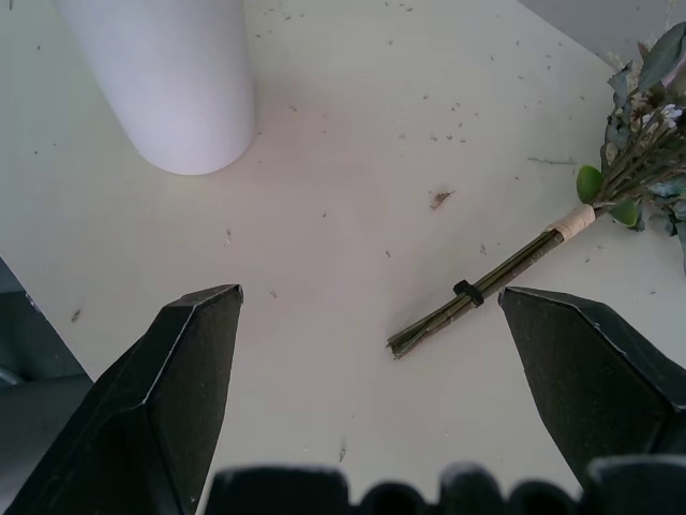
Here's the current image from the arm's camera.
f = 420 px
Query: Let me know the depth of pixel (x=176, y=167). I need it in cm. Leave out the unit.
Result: 24.0
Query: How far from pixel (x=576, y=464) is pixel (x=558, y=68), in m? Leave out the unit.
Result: 0.331
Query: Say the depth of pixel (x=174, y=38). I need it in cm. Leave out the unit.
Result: 16.5
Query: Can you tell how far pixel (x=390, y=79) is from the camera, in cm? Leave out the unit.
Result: 29.8
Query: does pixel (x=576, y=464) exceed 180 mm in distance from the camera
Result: No.
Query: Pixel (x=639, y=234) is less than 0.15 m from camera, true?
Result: No.
